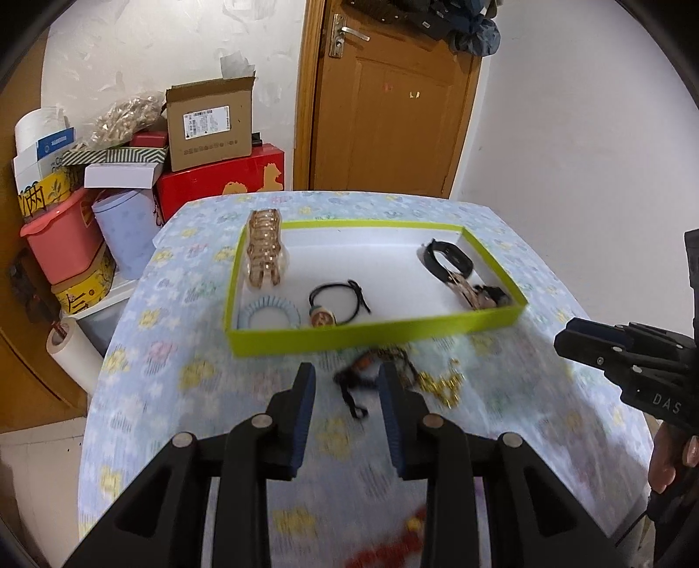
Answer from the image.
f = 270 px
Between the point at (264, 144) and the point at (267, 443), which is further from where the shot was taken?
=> The point at (264, 144).
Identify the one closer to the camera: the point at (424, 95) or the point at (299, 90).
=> The point at (299, 90).
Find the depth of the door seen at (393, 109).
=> 885 millimeters.
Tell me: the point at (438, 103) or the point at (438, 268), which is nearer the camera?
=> The point at (438, 268).
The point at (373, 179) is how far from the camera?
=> 1094 millimeters.
